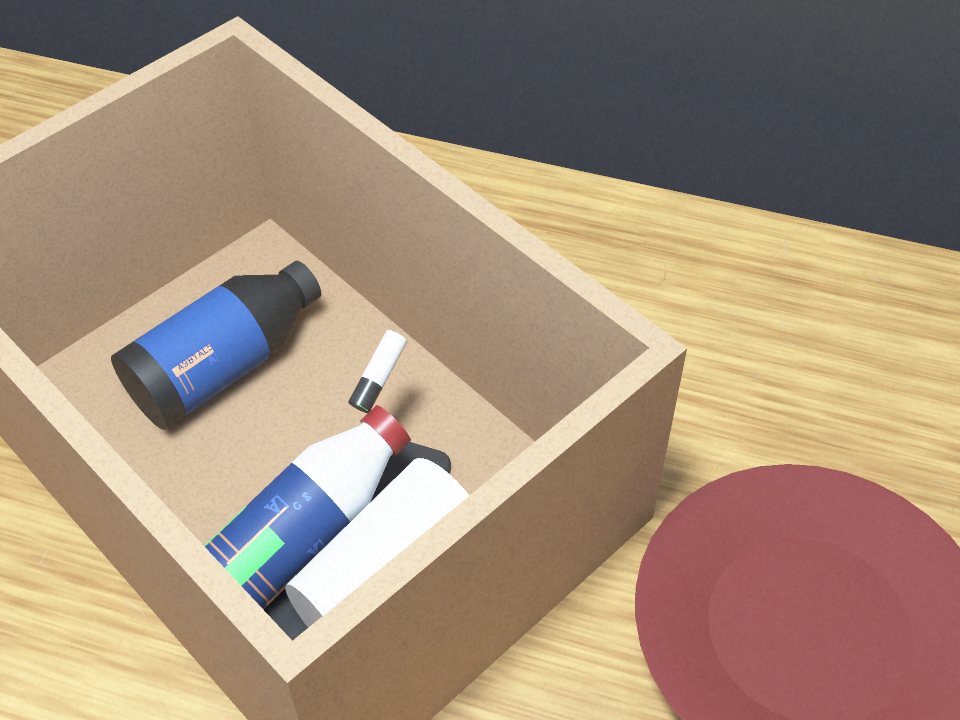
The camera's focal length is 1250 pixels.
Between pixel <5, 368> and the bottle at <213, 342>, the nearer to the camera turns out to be pixel <5, 368>.
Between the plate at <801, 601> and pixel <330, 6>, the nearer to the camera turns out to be the plate at <801, 601>.
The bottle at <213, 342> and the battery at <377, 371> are 12.1 centimetres apart.
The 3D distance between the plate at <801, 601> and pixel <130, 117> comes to 50.2 centimetres.
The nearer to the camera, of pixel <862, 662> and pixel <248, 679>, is pixel <248, 679>.
